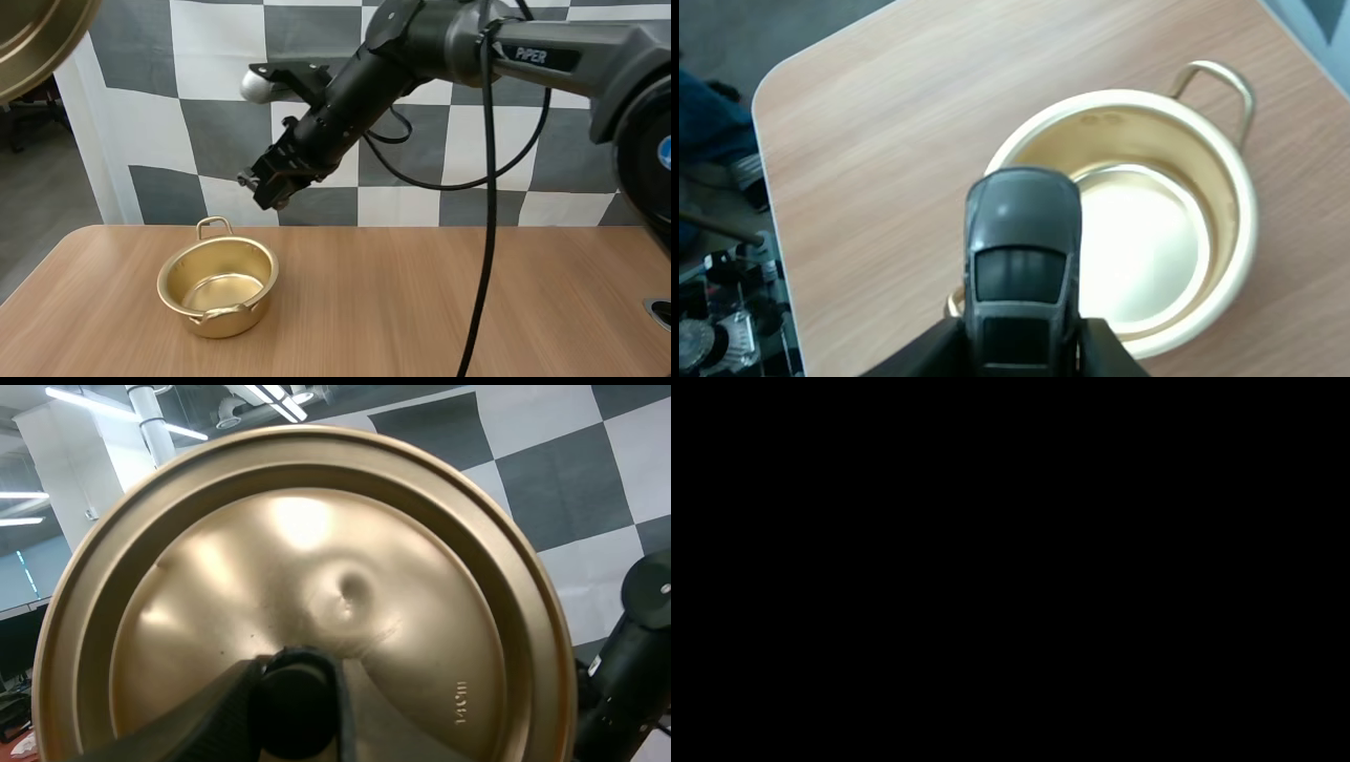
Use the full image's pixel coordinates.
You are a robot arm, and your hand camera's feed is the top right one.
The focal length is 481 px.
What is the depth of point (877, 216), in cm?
39.0
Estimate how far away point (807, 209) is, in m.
0.41
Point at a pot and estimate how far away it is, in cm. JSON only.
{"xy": [1228, 276], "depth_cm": 25.3}
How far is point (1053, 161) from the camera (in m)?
0.34
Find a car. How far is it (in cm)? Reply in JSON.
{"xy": [1024, 262], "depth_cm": 10.2}
